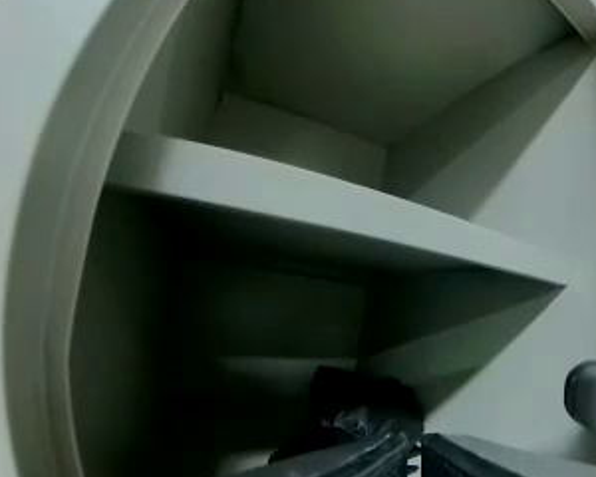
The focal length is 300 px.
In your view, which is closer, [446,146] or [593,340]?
[593,340]

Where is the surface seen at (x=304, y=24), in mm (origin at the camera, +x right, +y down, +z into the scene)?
(-7, -230, 308)

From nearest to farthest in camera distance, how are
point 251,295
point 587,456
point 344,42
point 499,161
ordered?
1. point 587,456
2. point 499,161
3. point 344,42
4. point 251,295

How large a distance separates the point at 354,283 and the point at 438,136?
264 millimetres

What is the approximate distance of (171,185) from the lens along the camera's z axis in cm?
10.9

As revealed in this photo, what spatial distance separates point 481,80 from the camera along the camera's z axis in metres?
0.30

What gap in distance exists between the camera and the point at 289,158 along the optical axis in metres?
0.50

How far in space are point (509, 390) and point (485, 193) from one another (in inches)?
7.91

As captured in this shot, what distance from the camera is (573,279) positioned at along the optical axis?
155mm

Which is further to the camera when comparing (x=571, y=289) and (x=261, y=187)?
(x=571, y=289)

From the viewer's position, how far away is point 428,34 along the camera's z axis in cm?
26.5

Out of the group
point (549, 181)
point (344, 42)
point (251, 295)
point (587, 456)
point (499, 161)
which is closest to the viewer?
point (587, 456)

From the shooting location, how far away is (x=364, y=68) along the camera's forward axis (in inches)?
13.84

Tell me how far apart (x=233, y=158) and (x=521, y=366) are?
0.25 meters

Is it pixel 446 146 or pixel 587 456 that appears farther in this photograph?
pixel 446 146

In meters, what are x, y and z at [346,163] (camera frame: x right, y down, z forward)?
(0.079, -0.130, 0.518)

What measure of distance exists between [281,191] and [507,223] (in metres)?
0.23

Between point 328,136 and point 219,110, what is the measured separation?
0.584ft

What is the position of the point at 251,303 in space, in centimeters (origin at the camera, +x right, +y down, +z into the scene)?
(-7.1, 9.4, 45.6)

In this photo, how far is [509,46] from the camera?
0.23 metres

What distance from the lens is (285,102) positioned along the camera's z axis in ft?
1.55

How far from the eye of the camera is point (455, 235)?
5.38 inches

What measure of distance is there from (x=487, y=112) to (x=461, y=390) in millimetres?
315
